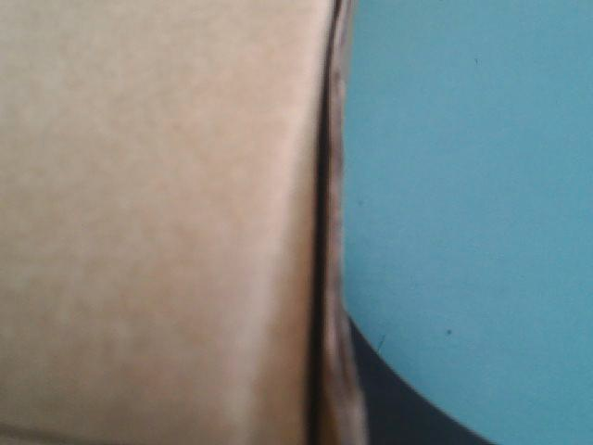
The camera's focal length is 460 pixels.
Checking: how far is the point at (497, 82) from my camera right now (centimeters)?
29.4 cm
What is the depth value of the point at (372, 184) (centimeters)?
28.5 cm
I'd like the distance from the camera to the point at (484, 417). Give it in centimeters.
24.4 cm
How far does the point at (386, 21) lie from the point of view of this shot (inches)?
12.4 in
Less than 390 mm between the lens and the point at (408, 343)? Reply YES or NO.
YES
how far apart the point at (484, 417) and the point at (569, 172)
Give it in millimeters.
148 mm
